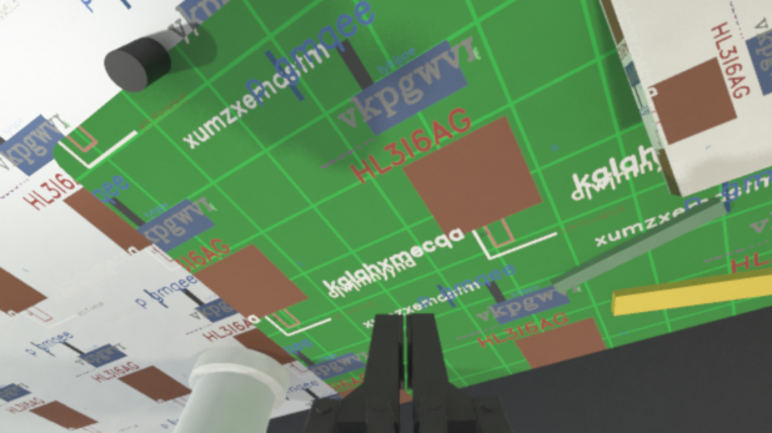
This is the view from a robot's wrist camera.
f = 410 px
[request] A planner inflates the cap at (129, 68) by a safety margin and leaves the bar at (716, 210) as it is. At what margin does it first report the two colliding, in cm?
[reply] 27 cm
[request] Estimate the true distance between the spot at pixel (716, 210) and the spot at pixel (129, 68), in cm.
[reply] 33 cm
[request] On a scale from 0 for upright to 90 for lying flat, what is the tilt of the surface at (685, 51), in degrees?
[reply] 60 degrees
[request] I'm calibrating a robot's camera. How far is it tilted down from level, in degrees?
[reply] 54 degrees
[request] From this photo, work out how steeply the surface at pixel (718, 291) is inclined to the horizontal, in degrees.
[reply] 0 degrees
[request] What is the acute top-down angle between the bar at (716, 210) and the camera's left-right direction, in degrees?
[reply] 44 degrees
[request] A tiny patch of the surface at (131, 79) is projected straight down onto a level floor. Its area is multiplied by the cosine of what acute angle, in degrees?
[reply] 0 degrees
